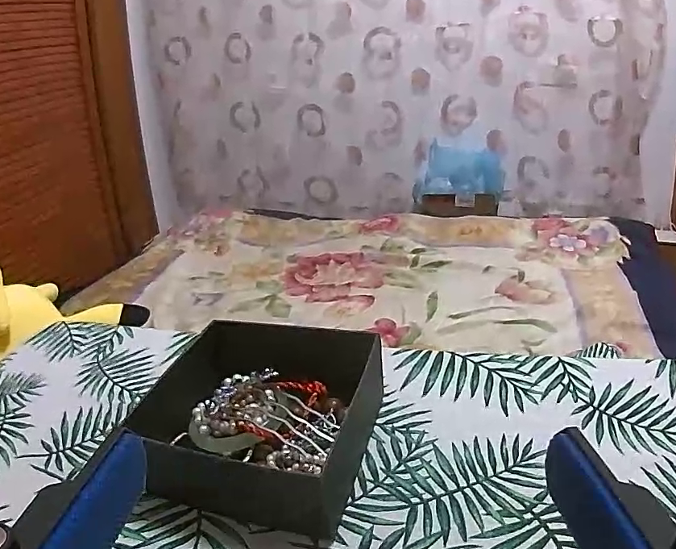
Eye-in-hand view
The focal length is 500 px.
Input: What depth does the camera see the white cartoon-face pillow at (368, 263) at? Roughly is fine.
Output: white cartoon-face pillow not visible
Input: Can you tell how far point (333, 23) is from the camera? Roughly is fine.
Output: ~193 cm
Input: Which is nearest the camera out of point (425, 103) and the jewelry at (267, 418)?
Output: the jewelry at (267, 418)
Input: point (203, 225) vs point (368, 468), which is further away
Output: point (203, 225)
